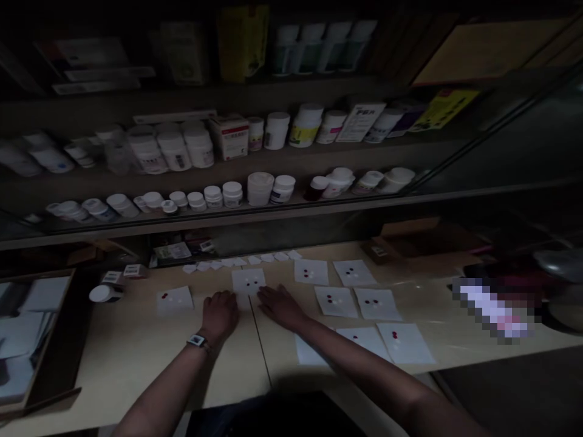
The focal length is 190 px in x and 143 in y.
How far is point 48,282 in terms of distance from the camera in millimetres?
349

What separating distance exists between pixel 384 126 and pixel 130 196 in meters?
0.490

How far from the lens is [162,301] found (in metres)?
0.482

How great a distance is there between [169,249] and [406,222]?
0.720m

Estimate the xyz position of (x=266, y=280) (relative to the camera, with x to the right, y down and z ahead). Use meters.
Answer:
(-0.076, 0.255, 0.605)

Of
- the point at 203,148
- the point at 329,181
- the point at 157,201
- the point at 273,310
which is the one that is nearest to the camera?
the point at 203,148

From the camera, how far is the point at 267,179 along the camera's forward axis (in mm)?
354

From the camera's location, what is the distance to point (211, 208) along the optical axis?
37.9 centimetres

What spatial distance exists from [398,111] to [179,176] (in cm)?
40.2

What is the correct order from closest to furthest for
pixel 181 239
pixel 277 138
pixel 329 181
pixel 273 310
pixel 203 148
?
1. pixel 203 148
2. pixel 277 138
3. pixel 329 181
4. pixel 273 310
5. pixel 181 239

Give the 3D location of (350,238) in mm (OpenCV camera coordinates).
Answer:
(189, 90, 748)

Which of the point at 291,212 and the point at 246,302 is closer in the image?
the point at 291,212

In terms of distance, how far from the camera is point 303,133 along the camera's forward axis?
349mm

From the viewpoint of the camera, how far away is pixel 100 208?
0.886 feet

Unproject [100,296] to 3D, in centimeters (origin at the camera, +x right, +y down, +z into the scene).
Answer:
(-48.6, 27.5, 38.4)

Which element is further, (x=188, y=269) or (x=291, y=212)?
(x=188, y=269)

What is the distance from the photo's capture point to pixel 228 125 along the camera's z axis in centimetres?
26.6

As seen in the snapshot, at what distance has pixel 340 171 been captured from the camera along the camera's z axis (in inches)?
16.38

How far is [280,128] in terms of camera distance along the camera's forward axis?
330 millimetres

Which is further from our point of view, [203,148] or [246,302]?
[246,302]

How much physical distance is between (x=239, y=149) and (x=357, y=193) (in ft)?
0.979

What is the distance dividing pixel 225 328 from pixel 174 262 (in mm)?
294

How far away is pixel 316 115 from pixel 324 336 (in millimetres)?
568
